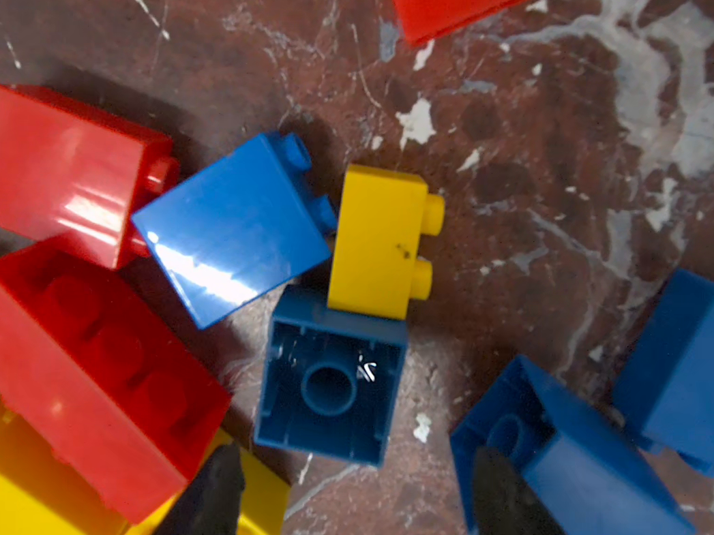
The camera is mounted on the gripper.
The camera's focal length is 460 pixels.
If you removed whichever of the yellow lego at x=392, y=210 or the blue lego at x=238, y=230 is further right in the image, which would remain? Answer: the blue lego
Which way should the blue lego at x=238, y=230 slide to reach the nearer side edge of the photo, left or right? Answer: left
